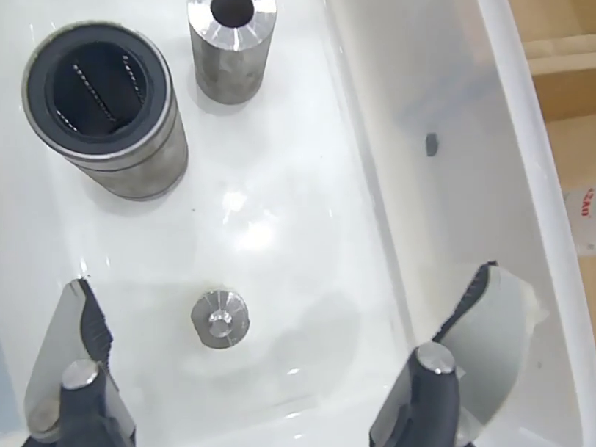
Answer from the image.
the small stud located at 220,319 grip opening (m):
0.023
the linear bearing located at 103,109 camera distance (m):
0.159
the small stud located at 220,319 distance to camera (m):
0.143
